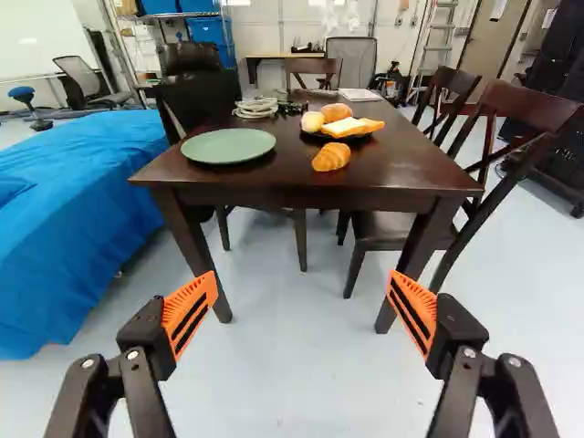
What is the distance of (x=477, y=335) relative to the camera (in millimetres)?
110

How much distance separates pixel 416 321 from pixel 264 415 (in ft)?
2.817

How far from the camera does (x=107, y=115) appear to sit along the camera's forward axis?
5.540 ft

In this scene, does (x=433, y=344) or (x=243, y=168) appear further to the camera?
(x=243, y=168)

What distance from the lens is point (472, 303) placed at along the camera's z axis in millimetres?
1033

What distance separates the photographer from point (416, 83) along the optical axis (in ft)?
13.674

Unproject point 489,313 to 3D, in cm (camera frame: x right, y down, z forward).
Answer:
(87.6, 39.4, 99.6)

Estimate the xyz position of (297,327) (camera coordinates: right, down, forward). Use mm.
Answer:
(-18, 440, 972)

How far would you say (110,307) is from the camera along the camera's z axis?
101.1 centimetres

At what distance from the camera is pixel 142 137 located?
49.83 inches

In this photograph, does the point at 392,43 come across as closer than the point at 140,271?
No

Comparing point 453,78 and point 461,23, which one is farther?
point 461,23

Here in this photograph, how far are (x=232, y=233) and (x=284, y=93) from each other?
0.917 metres

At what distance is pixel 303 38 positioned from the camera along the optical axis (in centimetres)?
356.6

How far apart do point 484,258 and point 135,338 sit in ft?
5.369

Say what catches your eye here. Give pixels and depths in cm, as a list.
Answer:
- dark plate (315, 135): 70.7 cm
- blue bed (74, 220): 81.6 cm
- bench (265, 191): 49.4 cm

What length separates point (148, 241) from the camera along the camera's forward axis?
4.427ft

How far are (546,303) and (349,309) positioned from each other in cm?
98.5
